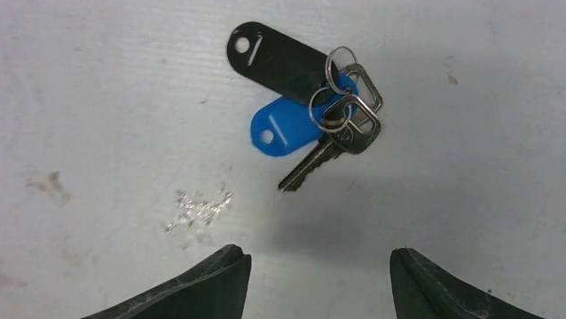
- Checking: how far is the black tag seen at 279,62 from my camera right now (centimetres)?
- Close to 15.5 centimetres.
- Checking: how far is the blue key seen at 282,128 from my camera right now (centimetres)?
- Close to 16.3 centimetres.
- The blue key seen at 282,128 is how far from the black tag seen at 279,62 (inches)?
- 1.0 inches
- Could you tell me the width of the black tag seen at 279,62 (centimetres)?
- The black tag seen at 279,62: about 2.2 centimetres.
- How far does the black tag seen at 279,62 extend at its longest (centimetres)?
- Somewhere around 4.2 centimetres.
